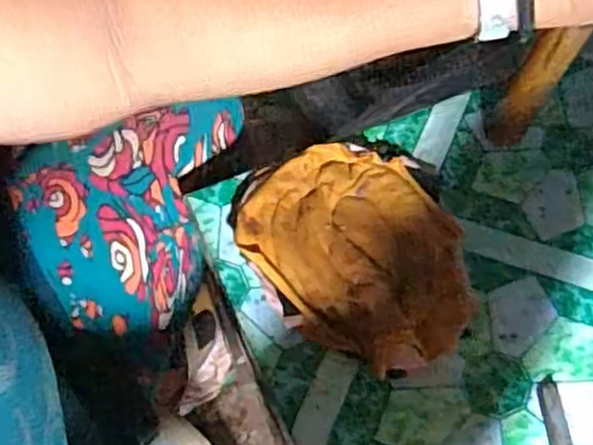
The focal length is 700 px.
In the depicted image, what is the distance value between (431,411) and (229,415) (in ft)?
2.072

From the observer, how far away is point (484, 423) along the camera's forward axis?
420 mm

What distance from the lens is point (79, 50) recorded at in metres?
0.304

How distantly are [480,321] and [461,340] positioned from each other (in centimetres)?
1.8

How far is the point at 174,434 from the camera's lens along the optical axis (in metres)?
0.614

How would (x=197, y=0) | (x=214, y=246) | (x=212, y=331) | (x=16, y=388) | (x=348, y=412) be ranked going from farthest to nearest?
(x=212, y=331)
(x=214, y=246)
(x=348, y=412)
(x=197, y=0)
(x=16, y=388)

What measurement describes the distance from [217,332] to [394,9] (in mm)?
666

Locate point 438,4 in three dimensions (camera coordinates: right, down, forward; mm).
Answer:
(63, -97, 313)

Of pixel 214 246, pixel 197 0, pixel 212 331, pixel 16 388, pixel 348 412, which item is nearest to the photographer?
pixel 16 388

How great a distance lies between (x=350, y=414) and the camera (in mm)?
423

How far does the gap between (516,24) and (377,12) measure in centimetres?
6.2

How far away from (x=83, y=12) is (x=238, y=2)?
0.068 m

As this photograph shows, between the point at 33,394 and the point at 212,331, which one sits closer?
the point at 33,394

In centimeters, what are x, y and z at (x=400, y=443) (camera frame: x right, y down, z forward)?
(6.1, 13.1, 41.8)

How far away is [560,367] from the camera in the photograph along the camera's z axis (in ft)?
1.440

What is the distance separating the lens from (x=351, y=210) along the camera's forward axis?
470 millimetres

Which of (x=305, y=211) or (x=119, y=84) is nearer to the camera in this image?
(x=119, y=84)

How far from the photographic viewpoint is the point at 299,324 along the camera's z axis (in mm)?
440

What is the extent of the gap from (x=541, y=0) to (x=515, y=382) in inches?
9.11

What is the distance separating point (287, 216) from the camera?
0.465 meters

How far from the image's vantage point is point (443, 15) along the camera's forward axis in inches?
12.45

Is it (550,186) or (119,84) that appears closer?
(119,84)

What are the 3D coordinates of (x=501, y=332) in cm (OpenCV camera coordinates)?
(12.9, 6.9, 44.6)
